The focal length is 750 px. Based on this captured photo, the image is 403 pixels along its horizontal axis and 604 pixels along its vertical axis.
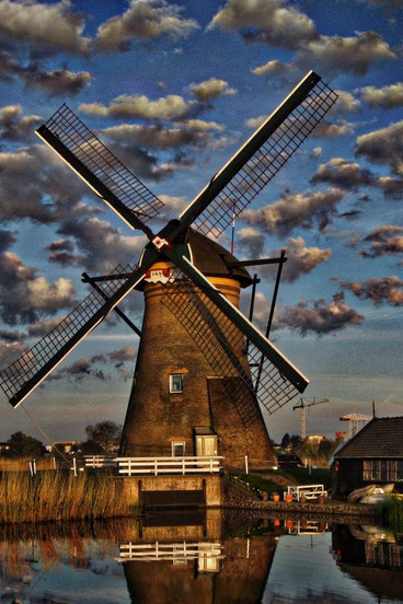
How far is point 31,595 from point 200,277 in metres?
14.7

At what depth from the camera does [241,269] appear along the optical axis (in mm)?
26824

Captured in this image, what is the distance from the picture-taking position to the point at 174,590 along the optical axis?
10951 millimetres

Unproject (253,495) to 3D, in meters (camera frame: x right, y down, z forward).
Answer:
(1.80, 6.68, 25.44)

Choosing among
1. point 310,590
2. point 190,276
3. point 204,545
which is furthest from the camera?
point 190,276

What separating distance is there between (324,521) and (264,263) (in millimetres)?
8746

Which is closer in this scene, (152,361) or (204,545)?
(204,545)

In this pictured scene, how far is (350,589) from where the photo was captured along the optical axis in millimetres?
11236

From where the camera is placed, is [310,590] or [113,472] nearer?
[310,590]

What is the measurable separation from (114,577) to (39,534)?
7390 millimetres

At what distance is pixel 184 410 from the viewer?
85.0 feet

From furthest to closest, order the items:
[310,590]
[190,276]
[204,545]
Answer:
[190,276] → [204,545] → [310,590]

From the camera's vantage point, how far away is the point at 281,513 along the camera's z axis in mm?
25404

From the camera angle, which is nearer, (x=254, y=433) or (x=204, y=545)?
(x=204, y=545)

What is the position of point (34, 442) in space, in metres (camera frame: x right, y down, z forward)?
(-14.07, 11.88, 62.02)

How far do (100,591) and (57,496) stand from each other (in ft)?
33.2

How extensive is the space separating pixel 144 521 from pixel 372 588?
487 inches

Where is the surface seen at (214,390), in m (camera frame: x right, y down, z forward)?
(0.43, 3.10, 26.07)

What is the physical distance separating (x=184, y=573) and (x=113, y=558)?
106 inches

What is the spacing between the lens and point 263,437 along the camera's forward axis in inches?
1072

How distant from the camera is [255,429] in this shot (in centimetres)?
2685

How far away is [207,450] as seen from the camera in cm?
2571

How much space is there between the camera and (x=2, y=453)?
6124 cm
